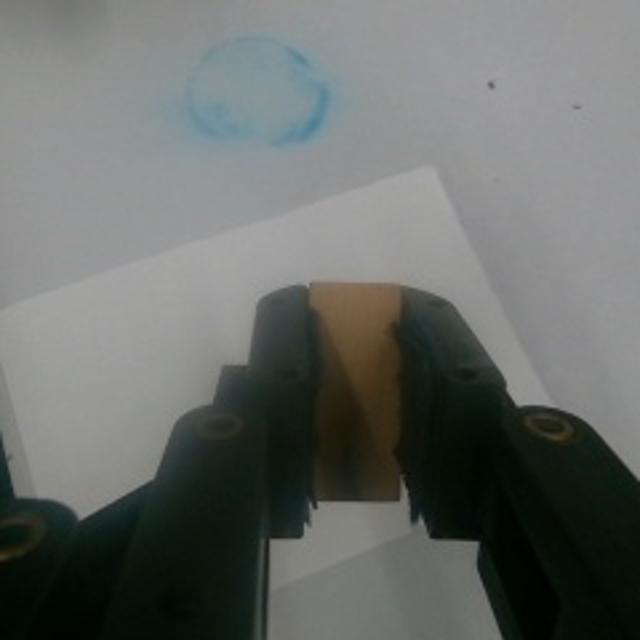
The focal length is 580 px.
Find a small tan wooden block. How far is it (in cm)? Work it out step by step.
Location: (356, 308)
Opposite edges: (356, 284), (356, 500)
Size in the image = 500 - 284 = 216 px
True size ≈ 3.7 cm
Distance from the camera = focal length * true size / size in the image = 580 * 3.7 / 216 = 9.9 cm
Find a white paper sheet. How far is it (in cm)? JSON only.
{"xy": [118, 345], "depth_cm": 17.2}
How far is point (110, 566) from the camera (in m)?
0.06
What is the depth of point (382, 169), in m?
0.19
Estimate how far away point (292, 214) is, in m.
0.19
